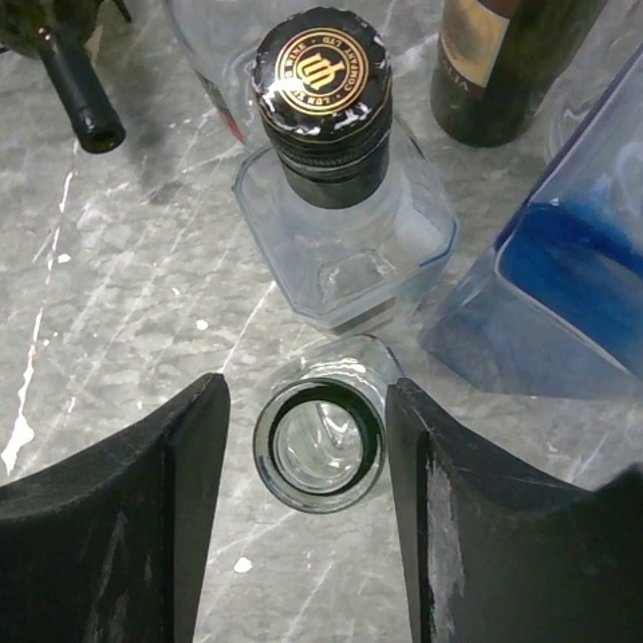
<question>How far is the wine bottle at pixel 44,27 beyond where the jaws currently end, along the gripper axis?
A. 21.6 in
B. 6.2 in
C. 11.6 in</question>
<answer>C</answer>
<question>Does reaching the wine bottle at pixel 44,27 mean moving the hand left or right?
A. left
B. right</question>
<answer>A</answer>
<question>Along the line the hand is pointing, how far ahead of the fingertips does the label at pixel 320,63 lie?
A. 2.1 in
B. 1.2 in</question>
<answer>B</answer>
